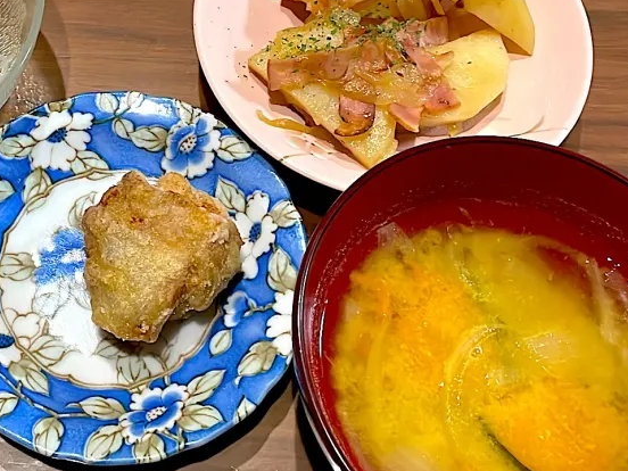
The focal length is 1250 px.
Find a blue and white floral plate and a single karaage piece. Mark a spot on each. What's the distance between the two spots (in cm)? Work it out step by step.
Blue and white floral plate: at (47, 299), depth ≈ 44.0 cm
Single karaage piece: at (155, 255), depth ≈ 42.3 cm
Difference across the image ≈ 4.2 cm
Depth difference = 44.0 − 42.3 = 1.7 cm
Total distance = √(difference across the image² + depth difference²) = √(4.2² + 1.7²) = 4.5 cm
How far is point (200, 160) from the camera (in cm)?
45.5
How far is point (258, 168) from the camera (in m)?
0.448
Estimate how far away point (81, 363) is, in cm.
42.7
